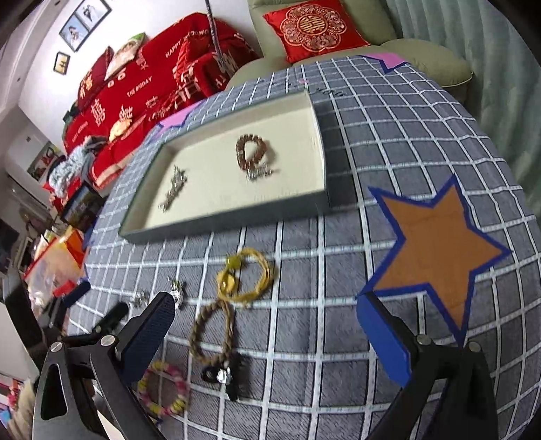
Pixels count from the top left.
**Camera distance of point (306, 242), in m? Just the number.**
0.19

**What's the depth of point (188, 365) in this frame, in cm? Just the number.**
16

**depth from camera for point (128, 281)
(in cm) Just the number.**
25

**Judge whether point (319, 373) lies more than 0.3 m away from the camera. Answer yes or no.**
No

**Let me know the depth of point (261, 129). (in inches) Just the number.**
12

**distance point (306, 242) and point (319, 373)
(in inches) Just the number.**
4

